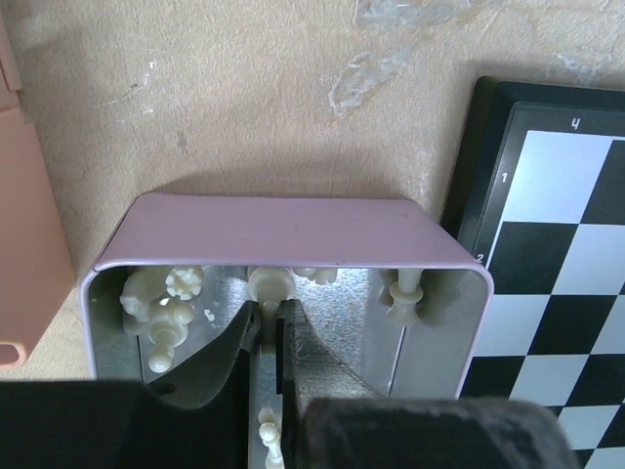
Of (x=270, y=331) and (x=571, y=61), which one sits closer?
(x=270, y=331)

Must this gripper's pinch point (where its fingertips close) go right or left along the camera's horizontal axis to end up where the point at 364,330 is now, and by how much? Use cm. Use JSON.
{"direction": "right", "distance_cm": 3.5}

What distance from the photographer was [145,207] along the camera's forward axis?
13.2 centimetres

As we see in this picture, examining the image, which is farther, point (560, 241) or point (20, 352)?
point (560, 241)

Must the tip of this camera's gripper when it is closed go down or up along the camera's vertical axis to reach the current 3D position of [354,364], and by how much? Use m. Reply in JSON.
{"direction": "down", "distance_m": 0.033}

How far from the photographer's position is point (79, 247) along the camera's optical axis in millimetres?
150

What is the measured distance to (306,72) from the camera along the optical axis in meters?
0.137

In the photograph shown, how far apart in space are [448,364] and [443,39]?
0.110m

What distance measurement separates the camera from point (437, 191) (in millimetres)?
163

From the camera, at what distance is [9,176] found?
114mm

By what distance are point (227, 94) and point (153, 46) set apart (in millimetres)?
26

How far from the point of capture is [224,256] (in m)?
0.107

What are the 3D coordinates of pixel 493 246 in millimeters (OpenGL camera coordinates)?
(68, -5, -159)

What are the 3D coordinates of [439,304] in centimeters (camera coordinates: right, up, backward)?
(4.6, -2.5, -15.3)

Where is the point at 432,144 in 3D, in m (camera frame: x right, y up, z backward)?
(0.043, 0.033, -0.154)

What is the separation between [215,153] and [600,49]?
0.457 ft

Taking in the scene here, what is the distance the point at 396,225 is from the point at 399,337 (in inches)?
2.81

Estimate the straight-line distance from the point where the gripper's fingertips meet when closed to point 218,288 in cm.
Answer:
2.9

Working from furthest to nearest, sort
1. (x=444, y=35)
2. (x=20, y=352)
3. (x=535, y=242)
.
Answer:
(x=535, y=242), (x=444, y=35), (x=20, y=352)

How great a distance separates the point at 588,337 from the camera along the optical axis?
0.187 meters

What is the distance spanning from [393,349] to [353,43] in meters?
0.127

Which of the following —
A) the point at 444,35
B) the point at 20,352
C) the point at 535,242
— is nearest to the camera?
the point at 20,352

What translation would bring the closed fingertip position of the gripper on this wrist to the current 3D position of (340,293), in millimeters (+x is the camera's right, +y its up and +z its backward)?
(24, 2, -25)

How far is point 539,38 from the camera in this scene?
0.145m

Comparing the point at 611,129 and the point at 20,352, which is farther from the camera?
the point at 611,129

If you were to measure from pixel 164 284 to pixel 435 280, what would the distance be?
3.78 inches

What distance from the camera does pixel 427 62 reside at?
14.2cm
